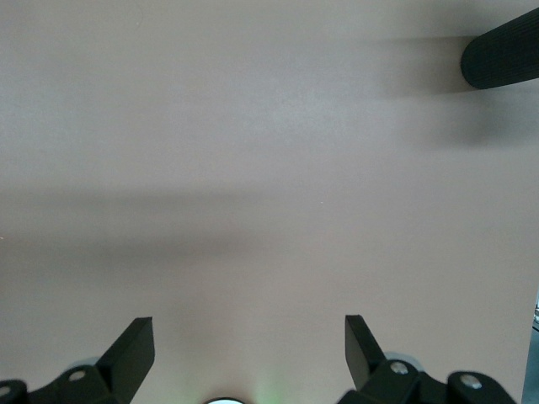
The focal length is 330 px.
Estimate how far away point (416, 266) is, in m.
0.67
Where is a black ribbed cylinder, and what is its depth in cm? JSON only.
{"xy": [502, 56], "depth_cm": 48.9}
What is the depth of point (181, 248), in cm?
64.0
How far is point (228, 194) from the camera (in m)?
0.62
